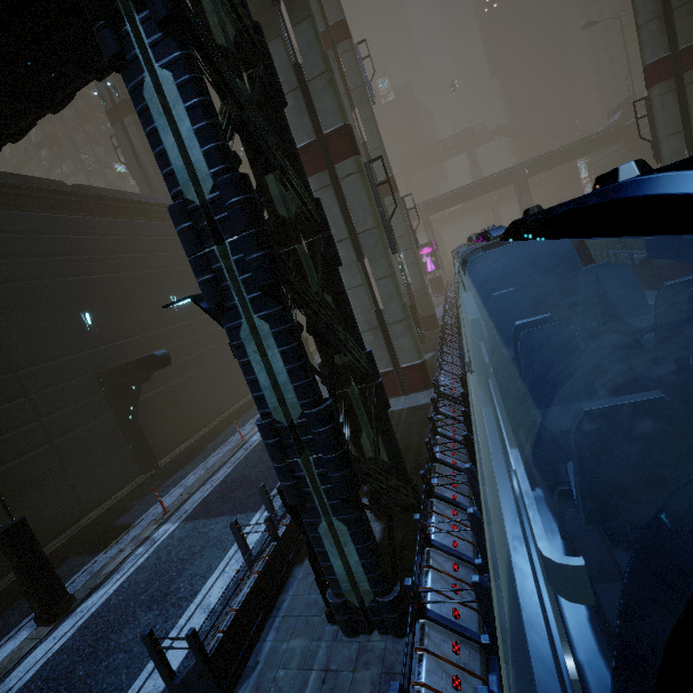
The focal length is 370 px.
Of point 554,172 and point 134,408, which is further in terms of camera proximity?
point 554,172

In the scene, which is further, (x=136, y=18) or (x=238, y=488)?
(x=238, y=488)

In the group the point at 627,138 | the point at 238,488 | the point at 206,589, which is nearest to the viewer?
the point at 206,589

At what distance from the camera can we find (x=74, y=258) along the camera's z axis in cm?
1613

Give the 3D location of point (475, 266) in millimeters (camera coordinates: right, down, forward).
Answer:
(2743, -1702, 7734)

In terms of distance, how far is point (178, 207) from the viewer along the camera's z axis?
4472 millimetres

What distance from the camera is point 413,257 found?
922 inches

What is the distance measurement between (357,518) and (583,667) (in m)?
2.72

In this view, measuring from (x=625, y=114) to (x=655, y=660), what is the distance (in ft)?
223

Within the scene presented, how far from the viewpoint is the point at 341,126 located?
12.7 metres

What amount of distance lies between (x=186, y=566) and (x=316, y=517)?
5667 millimetres

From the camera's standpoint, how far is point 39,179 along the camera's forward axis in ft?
54.2

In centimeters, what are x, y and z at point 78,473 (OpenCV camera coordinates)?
(-1041, 491, 1424)

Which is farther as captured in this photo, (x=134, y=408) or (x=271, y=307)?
(x=134, y=408)

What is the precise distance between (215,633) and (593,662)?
5364 millimetres

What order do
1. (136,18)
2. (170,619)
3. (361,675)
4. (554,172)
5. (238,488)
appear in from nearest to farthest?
(136,18), (361,675), (170,619), (238,488), (554,172)

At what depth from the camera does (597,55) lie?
250ft

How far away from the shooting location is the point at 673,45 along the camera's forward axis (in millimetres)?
17493

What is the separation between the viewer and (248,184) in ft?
14.1

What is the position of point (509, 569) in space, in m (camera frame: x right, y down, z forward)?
(2.75, 3.73, 6.15)

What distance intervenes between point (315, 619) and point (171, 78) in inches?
316

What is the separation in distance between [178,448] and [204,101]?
17.8m

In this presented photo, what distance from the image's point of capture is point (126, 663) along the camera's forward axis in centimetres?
661
